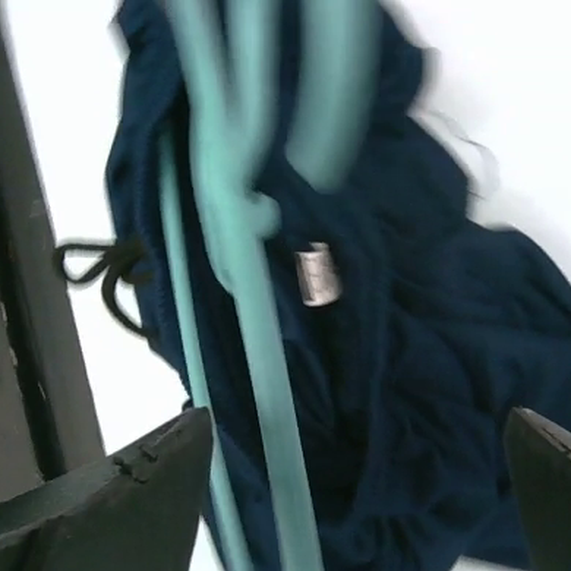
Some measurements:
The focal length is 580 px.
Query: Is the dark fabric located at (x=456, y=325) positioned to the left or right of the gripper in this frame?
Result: Right
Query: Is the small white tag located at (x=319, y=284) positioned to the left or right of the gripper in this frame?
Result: Left
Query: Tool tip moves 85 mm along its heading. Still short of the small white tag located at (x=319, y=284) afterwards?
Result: Yes
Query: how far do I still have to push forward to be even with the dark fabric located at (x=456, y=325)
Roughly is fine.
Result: 0.15 m
